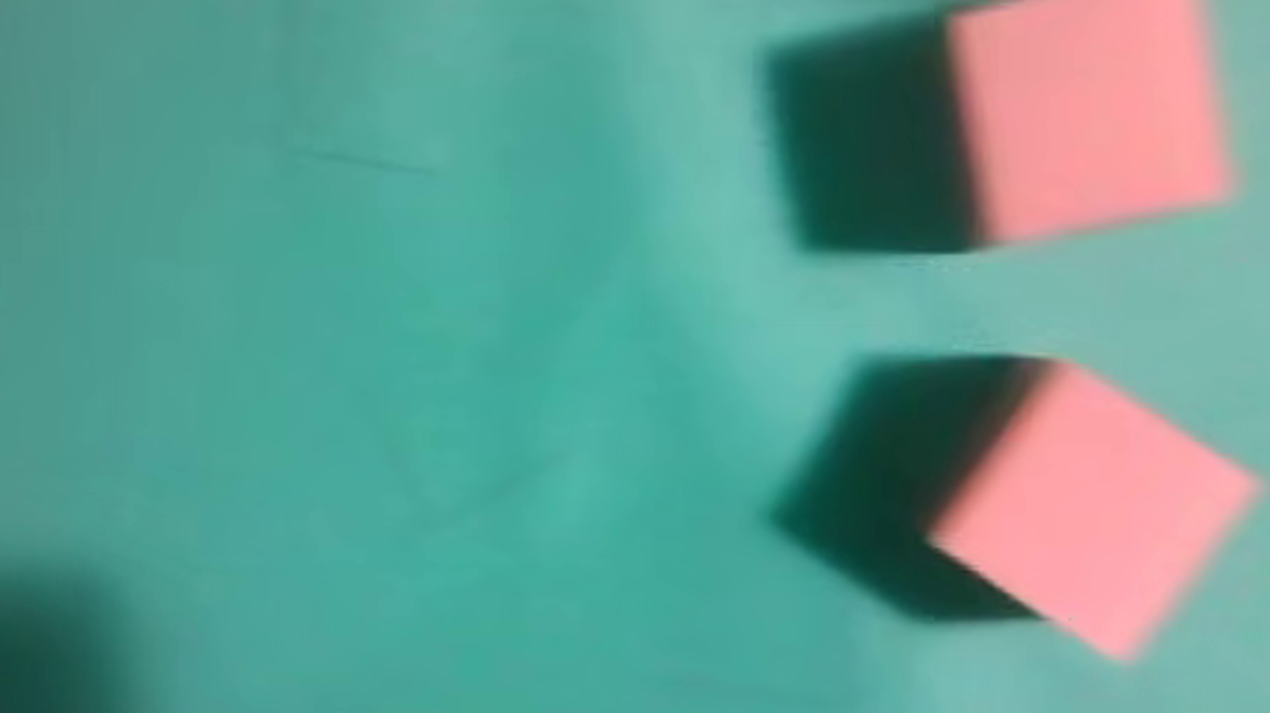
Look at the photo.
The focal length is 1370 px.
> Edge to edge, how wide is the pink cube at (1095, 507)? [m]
Around 0.031 m.
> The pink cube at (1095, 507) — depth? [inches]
Around 7.2 in.
